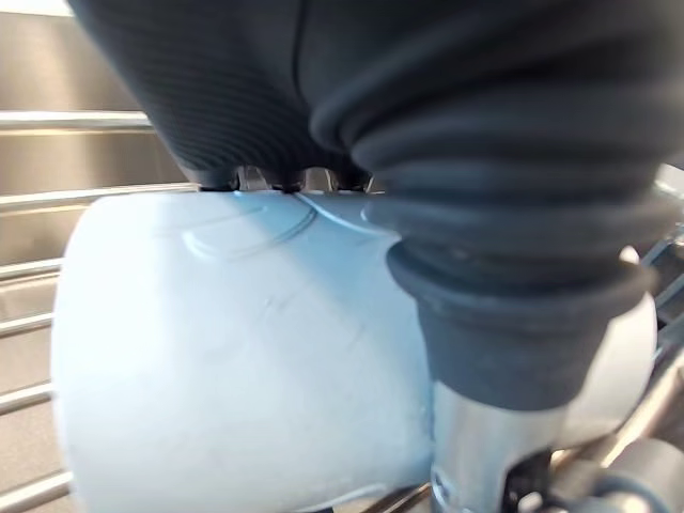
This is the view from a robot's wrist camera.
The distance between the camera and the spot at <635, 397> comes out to 93 millimetres.
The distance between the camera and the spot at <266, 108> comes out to 70 millimetres.
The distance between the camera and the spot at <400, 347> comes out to 77 millimetres.
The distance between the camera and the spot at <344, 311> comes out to 77 millimetres.
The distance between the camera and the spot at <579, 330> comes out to 61 millimetres.
